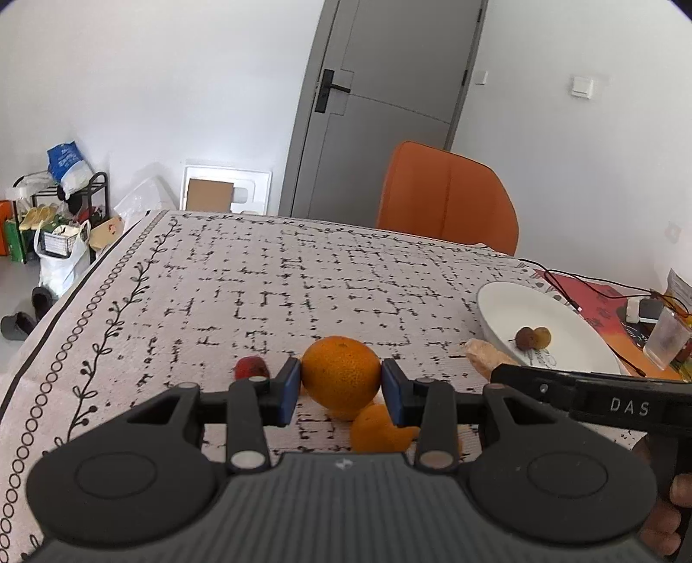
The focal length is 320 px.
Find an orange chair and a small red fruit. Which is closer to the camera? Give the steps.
Orange chair: pixel (446, 198), depth ~ 83.5 cm
Small red fruit: pixel (251, 367), depth ~ 19.9 cm
Compare the depths: 19.9 < 83.5
Closer to the camera: small red fruit
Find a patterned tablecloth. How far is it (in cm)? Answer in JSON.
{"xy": [268, 285], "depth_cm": 31.5}
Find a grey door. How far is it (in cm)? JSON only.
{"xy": [389, 99], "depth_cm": 145.9}
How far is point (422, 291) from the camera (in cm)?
37.8
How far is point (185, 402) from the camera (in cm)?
7.9
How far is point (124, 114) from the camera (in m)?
1.189
